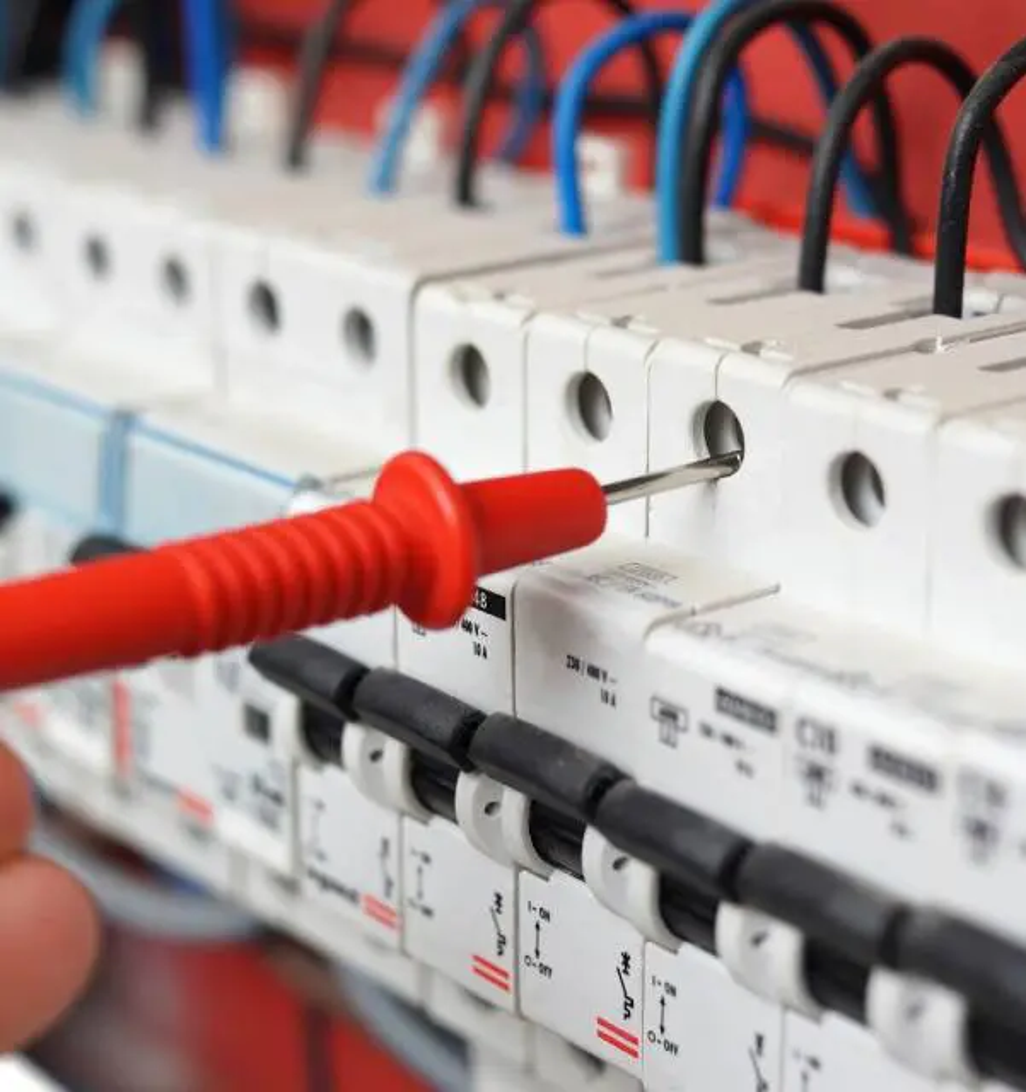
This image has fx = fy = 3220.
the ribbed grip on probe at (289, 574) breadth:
0.9 centimeters
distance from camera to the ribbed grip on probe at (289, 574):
27.5 centimeters
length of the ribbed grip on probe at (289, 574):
1.9 centimeters
